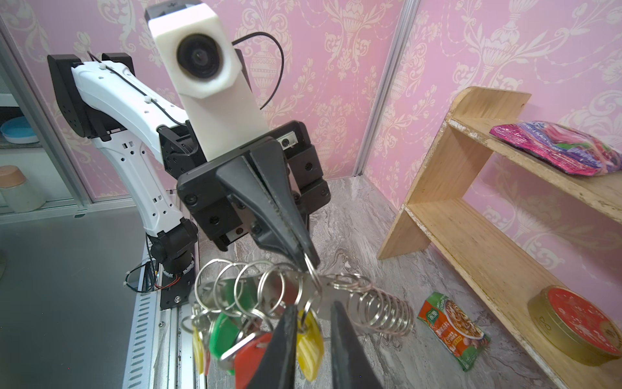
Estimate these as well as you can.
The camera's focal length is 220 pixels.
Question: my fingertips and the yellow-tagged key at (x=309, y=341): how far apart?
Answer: 14 mm.

